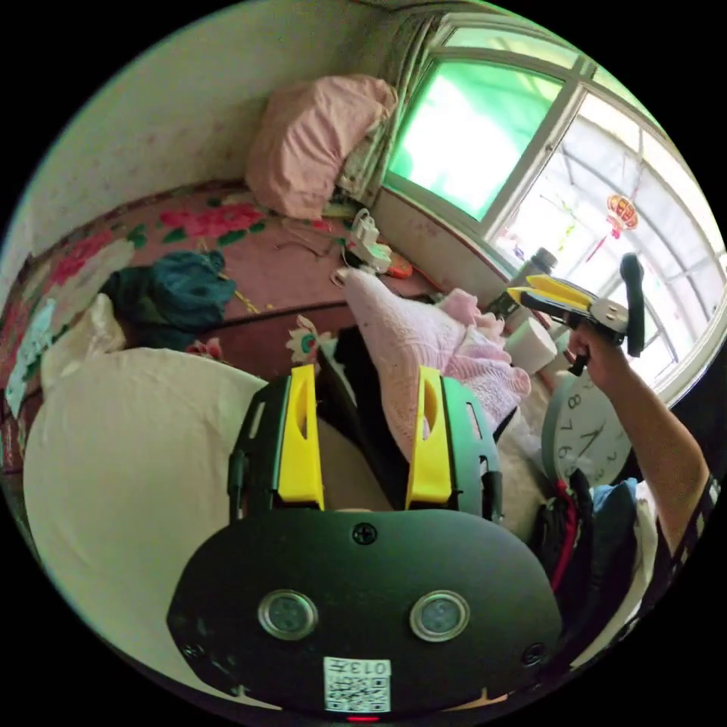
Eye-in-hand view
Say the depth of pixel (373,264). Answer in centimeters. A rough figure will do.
116

